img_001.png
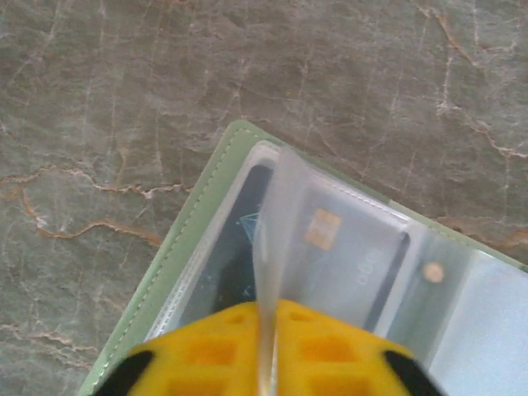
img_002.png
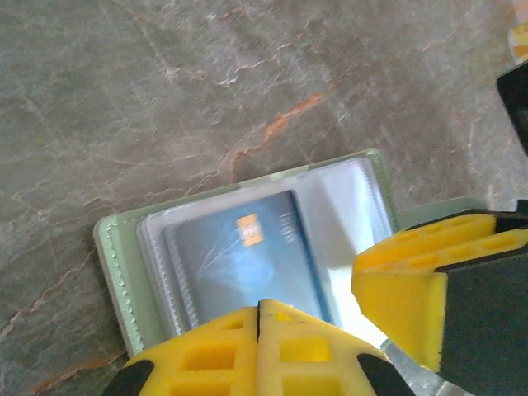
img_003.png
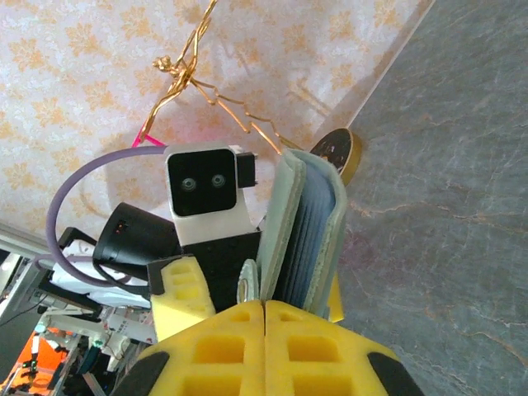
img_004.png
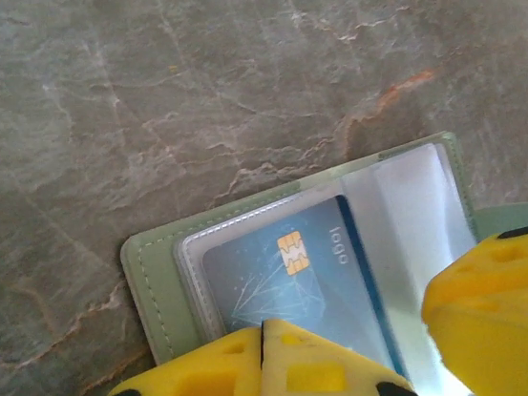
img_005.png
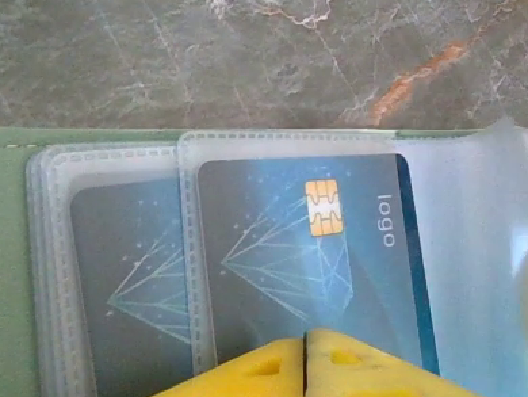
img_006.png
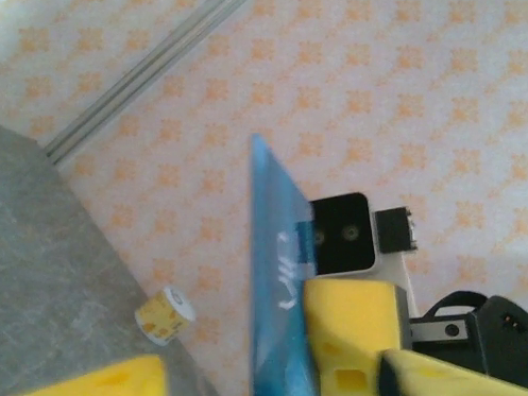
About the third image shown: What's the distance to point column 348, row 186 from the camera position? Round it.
51 centimeters
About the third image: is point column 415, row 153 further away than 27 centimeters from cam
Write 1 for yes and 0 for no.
1
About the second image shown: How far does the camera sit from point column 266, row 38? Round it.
17 centimeters
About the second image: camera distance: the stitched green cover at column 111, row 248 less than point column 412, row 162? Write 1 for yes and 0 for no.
1
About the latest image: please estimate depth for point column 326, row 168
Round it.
77 centimeters
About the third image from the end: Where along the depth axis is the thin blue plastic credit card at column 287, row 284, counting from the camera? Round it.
11 centimeters
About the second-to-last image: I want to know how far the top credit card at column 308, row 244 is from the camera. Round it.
10 centimeters
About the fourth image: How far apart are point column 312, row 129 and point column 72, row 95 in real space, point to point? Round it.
8 centimeters
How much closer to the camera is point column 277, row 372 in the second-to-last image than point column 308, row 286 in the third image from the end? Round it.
3 centimeters
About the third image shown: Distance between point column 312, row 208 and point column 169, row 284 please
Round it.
9 centimeters
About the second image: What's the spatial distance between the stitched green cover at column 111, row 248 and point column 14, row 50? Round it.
7 centimeters
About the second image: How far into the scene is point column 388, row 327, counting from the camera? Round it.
12 centimeters
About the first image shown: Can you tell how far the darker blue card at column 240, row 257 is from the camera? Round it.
11 centimeters
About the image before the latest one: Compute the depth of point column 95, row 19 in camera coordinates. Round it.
10 centimeters
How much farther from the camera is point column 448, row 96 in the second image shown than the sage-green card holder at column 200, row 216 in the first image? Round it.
18 centimeters
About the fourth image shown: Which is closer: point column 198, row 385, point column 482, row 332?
Point column 198, row 385
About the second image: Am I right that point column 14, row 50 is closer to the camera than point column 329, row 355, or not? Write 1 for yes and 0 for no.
0
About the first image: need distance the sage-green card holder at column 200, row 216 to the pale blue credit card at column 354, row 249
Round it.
5 centimeters
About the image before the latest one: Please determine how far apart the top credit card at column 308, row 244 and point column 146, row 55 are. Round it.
5 centimeters
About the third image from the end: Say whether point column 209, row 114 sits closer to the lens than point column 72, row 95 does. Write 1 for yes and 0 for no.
0
